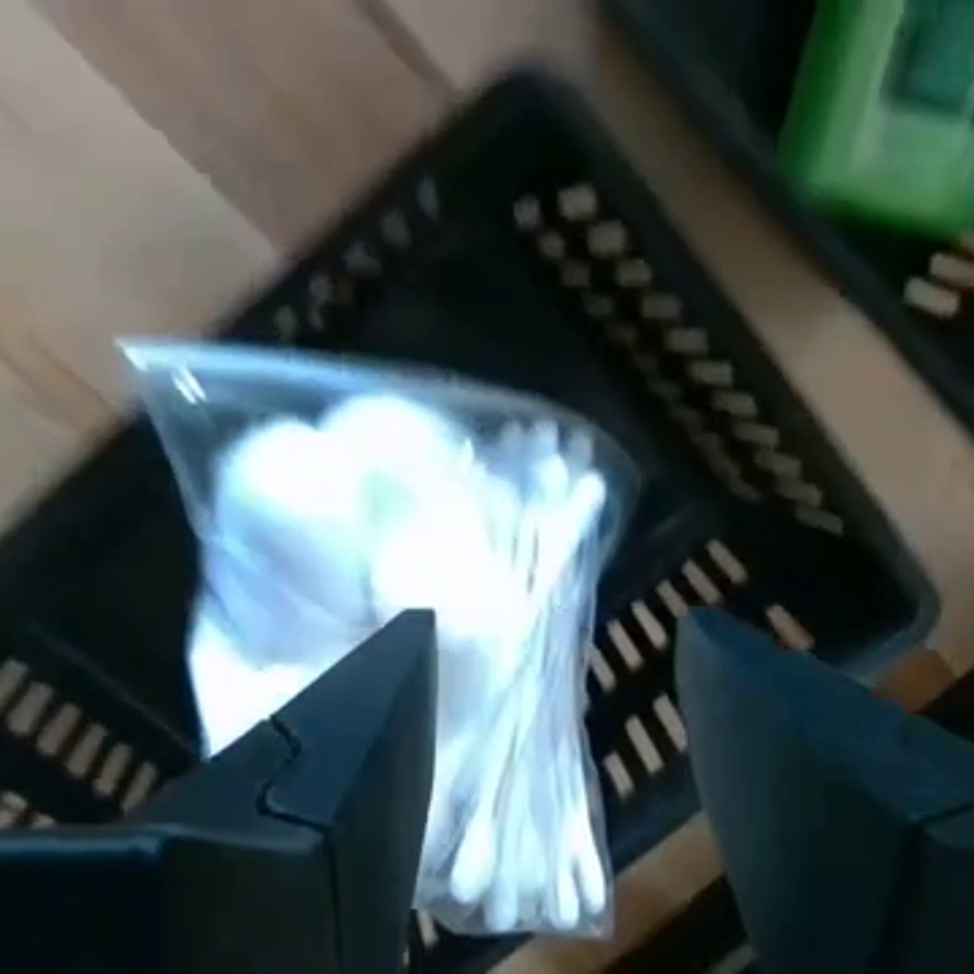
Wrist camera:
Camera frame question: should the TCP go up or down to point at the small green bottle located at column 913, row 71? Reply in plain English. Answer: I'd say up.
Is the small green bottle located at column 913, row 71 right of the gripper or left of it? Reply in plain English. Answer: It's right for the small green bottle located at column 913, row 71.
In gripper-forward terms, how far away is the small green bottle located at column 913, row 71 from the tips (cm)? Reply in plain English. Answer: Still 6.0 cm.
